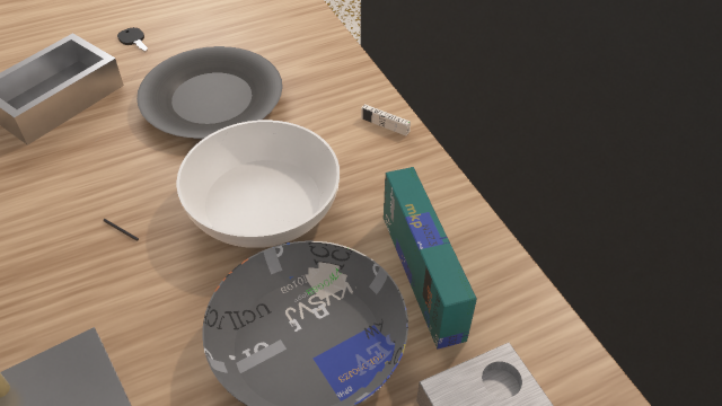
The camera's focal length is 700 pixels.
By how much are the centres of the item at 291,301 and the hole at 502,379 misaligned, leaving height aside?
approx. 139 mm

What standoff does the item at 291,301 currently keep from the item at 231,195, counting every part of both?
approx. 8 mm

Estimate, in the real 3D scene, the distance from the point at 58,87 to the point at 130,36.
approx. 134 mm

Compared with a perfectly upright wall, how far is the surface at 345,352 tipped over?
approx. 90°

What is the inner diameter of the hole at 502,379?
approx. 27 mm

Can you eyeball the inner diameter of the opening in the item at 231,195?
approx. 129 mm

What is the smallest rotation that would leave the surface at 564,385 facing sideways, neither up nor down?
approx. 90°

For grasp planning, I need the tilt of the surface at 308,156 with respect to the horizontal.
approx. 57°

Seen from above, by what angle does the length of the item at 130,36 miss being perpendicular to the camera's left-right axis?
approx. 39°

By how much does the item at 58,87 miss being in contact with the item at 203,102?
approx. 26 mm

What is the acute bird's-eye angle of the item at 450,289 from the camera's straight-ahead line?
approx. 17°

